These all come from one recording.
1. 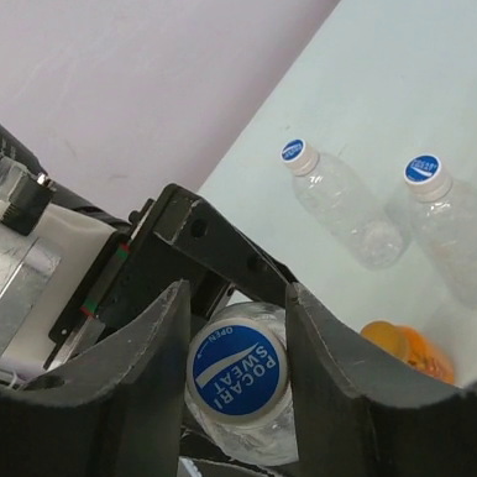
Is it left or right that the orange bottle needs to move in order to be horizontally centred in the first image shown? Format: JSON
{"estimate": "left"}
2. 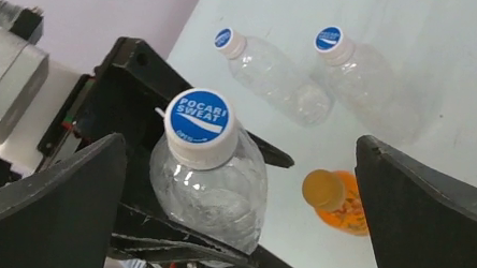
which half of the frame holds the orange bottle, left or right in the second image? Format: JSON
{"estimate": "right"}
